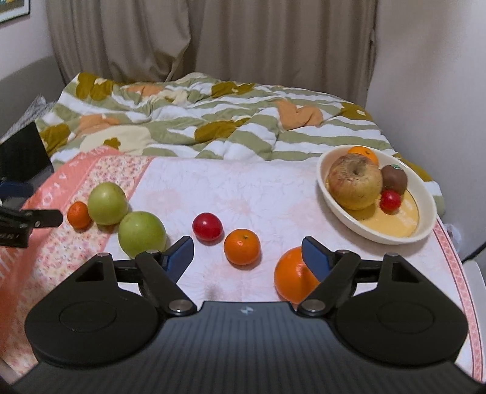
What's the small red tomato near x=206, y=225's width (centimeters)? Roughly 3.1 centimeters.
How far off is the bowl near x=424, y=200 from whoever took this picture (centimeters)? 27.3 centimeters from the camera.
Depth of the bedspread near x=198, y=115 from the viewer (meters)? Estimated at 0.881 meters.
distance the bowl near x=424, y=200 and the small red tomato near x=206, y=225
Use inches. About 12.7 inches apart.
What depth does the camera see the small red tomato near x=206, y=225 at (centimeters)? Around 23.6 centimeters.
